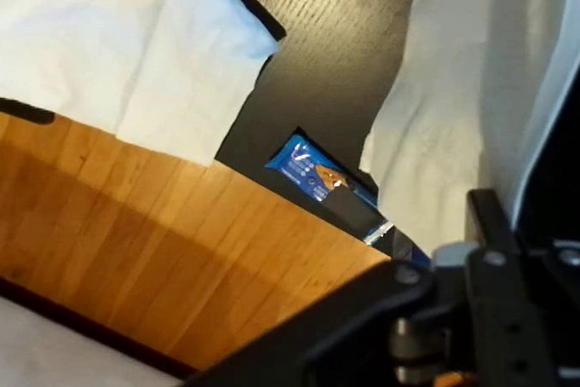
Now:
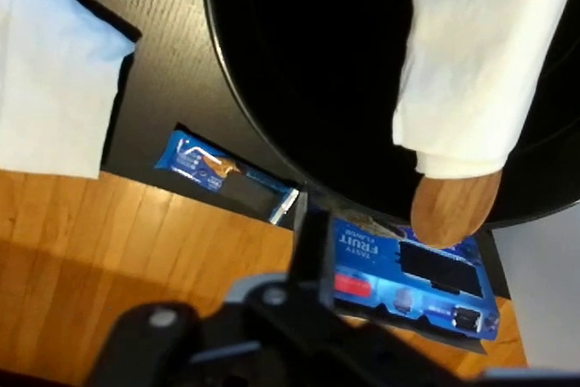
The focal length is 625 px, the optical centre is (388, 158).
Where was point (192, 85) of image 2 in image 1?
[324, 94]
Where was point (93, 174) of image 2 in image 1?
[206, 162]
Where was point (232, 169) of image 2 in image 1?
[341, 183]
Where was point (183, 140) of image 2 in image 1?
[300, 145]
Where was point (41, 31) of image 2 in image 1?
[193, 15]
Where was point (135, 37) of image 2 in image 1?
[279, 36]
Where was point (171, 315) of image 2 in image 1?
on the gripper
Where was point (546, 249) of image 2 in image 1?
out of view
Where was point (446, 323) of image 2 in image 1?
out of view
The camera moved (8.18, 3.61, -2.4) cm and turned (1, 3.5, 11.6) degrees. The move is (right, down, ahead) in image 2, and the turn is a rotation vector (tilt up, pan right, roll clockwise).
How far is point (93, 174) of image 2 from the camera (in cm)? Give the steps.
In image 1: (206, 162)
Lens distortion: small
With the camera's turn undone = (206, 162) rotated by (-1, -3.5, -11.6) degrees = (170, 214)
Parallax in x = 170 - 93 = 77 px
Pixels from centre = 170 - 388 = -218 px
Depth = (focal length * move right - pixels from centre * move ahead) / parallax = (625 * 8.18 - (-218) * (-2.4)) / 77 = (5112.5 - 523.2) / 77 = 4589.3 / 77 = 59.6 cm
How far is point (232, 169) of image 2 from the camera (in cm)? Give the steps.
In image 1: (341, 183)
Lens distortion: small
With the camera's turn undone = (341, 183) rotated by (-1, -3.5, -11.6) degrees = (310, 207)
Parallax in x = 310 - 232 = 78 px
Pixels from centre = 310 - 388 = -78 px
Depth = (focal length * move right - pixels from centre * move ahead) / parallax = (625 * 8.18 - (-78) * (-2.4)) / 78 = (5112.5 - 187.2) / 78 = 4925.3 / 78 = 63.1 cm
